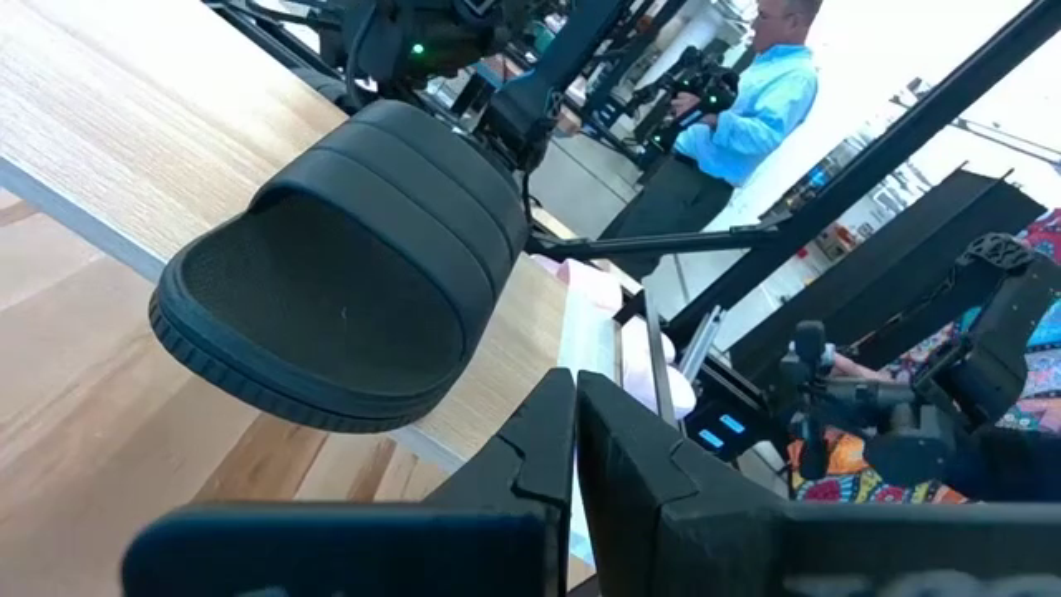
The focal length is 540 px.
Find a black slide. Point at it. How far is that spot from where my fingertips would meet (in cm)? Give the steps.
Where the fingertips would meet: pixel (584, 397), depth ≈ 11.0 cm
Black slide: pixel (322, 304), depth ≈ 17.3 cm
Ahead = object depth − fingertip depth = 17.3 − 11.0 = 6.3 cm
Right of the fingertips ≈ -7.9 cm
Down from the fingertips ≈ -1.9 cm
Distance = √(ahead² + right² + down²) = √(6.3² + (-7.9)² + (-1.9)²) = 10.3 cm
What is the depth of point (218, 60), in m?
0.294
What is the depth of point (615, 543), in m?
0.076
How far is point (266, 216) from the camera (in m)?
0.180
